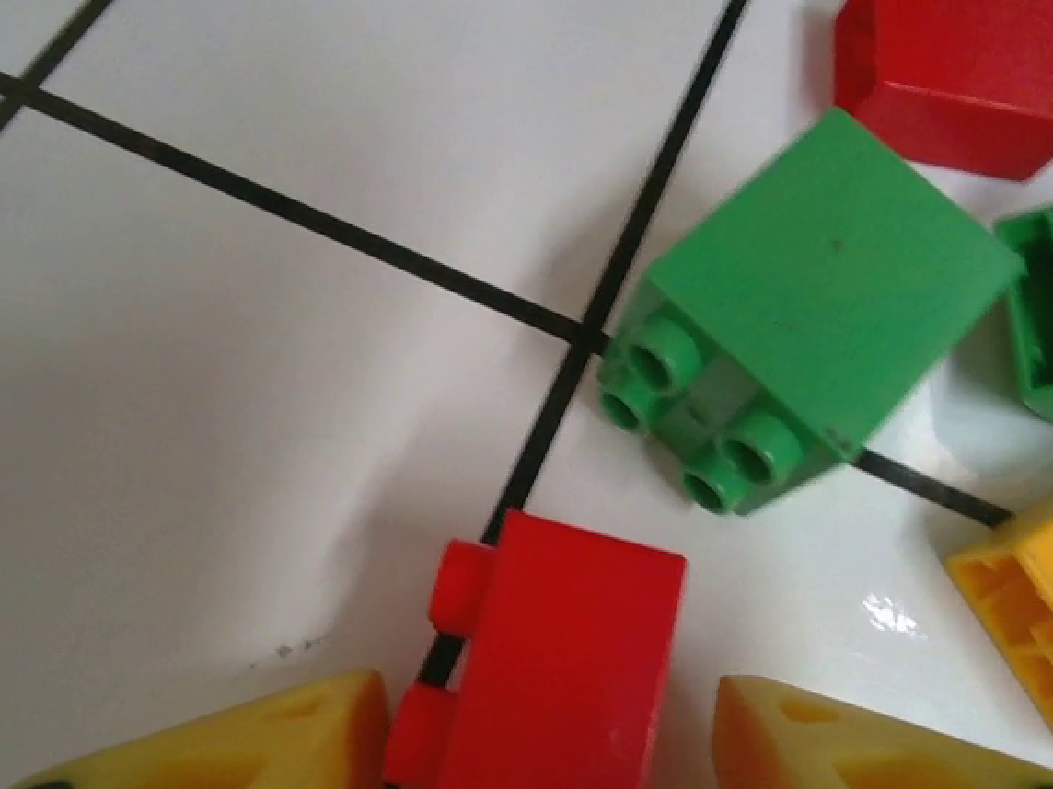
The estimated length of the green lego at (777, 331) is 4.8cm.
The red lego at (532, 754) lies at roughly 7.0cm from the camera.
Along the camera's viewing axis, the green lego at (777, 331) is 8.3cm out.
The estimated width of the green lego at (777, 331) is 3.0cm.
